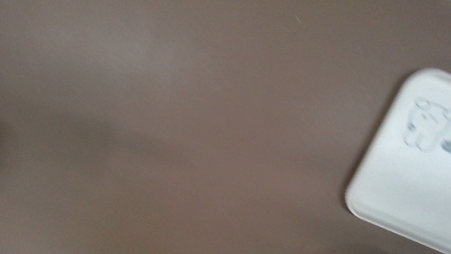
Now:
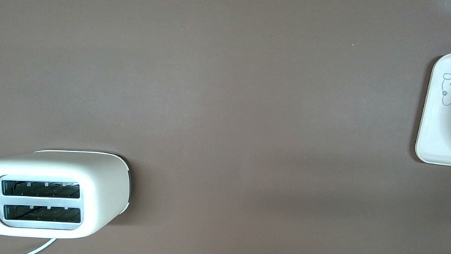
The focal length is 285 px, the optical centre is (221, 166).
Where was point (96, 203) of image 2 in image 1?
out of view
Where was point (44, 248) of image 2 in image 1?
out of view
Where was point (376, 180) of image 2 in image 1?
[283, 219]
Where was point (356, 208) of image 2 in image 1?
[248, 247]
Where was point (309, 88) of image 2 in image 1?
[219, 66]
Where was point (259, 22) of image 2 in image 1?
out of view
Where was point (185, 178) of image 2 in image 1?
[36, 145]
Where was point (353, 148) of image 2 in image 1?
[261, 167]
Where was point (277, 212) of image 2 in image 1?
[143, 222]
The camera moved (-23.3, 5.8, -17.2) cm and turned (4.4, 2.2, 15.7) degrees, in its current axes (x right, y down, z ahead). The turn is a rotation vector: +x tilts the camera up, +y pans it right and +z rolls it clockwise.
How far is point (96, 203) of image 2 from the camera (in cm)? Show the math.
Match in image 1: out of view, so can't triangulate
Estimated depth ≈ 46.1 cm
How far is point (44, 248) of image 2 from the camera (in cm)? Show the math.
Match in image 1: out of view, so can't triangulate
Estimated depth ≈ 64.1 cm
